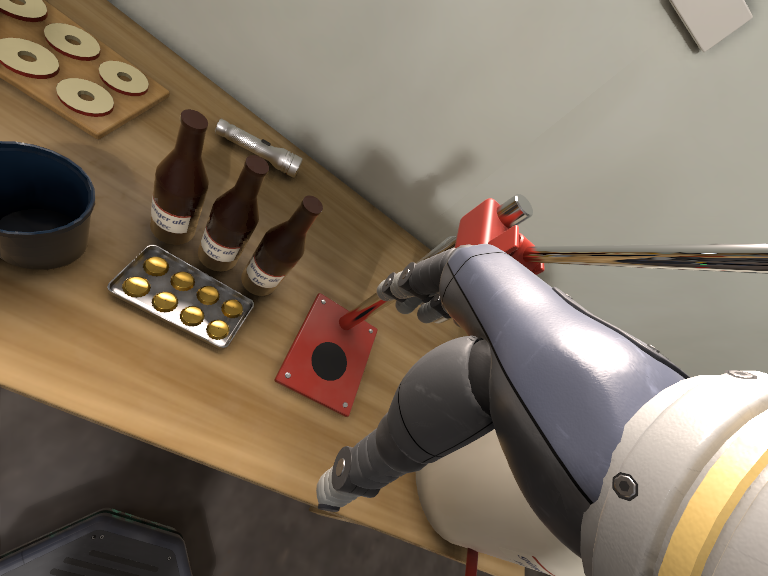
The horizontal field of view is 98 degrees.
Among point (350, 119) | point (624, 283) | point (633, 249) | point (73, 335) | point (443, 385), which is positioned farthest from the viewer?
point (624, 283)

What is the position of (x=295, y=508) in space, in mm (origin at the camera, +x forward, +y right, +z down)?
(1261, -335, 835)

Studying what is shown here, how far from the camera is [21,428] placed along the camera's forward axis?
0.95 m

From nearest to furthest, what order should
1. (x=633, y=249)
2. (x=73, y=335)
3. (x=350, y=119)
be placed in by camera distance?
(x=633, y=249) < (x=73, y=335) < (x=350, y=119)

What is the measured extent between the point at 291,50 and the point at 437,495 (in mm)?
818

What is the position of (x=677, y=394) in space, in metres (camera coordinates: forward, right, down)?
(0.062, 0.055, 0.020)

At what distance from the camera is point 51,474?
3.115ft

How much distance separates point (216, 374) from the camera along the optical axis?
47.9 centimetres

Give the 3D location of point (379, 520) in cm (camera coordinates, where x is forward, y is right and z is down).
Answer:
(52.9, -0.7, 36.9)

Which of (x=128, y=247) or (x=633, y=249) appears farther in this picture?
(x=128, y=247)

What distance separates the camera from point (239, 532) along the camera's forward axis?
3.732ft

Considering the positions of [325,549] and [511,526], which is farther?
[325,549]

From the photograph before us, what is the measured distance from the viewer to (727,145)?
543 mm

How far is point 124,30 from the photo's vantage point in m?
0.62

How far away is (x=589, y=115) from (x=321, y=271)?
545 mm

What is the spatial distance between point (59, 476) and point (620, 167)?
1603 mm

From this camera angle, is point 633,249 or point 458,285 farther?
point 633,249

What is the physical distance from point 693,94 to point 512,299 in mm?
664

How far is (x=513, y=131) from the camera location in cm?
61.3

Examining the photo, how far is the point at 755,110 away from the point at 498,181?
37.6 centimetres

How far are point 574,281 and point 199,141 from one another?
84.6 centimetres

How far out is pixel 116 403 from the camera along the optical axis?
15.96 inches

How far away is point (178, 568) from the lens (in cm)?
84.2
